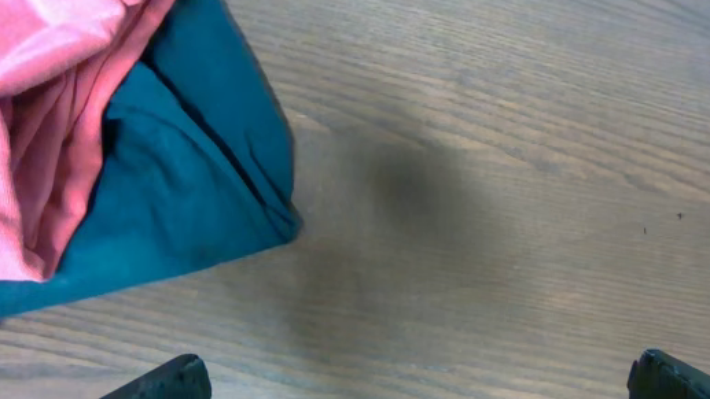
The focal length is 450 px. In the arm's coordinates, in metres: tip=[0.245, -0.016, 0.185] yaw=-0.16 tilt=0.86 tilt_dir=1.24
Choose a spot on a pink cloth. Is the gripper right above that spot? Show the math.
Pink cloth: pixel (67, 21)
Where the gripper would land: (355, 390)
Error right in the image: about -0.163 m
Error up in the image: about 0.172 m
Image right, in the arm's axes = (cos(yaw), sin(yaw)) = (cos(-0.16), sin(-0.16)) = (0.987, -0.159)
Image up, in the arm's axes = (-sin(yaw), cos(yaw)) = (0.159, 0.987)
Move = error right * image right + error up * image up = -0.163 * (0.987, -0.159) + 0.172 * (0.159, 0.987) = (-0.134, 0.196) m
Goal = tip + move = (0.245, -0.016) + (-0.134, 0.196) = (0.111, 0.180) m
Distance to move = sqrt((-0.134)^2 + 0.196^2) = 0.237 m
Lined up (within 0.02 m)? 0.237 >= 0.02, so no
